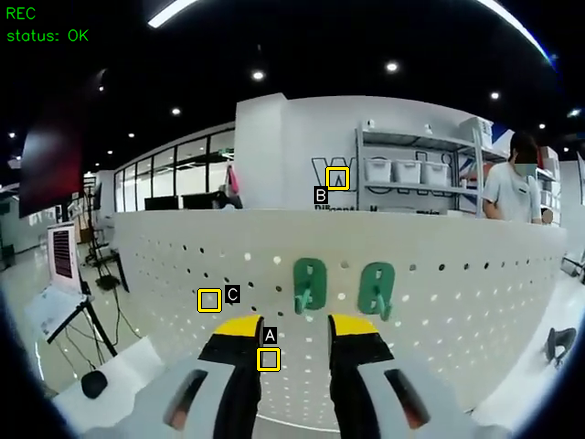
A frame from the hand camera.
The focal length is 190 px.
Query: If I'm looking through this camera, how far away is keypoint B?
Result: 2.45 m
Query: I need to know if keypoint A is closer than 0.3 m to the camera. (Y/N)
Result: Y
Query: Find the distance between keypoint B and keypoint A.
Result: 2.47 m
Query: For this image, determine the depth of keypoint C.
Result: 0.18 m
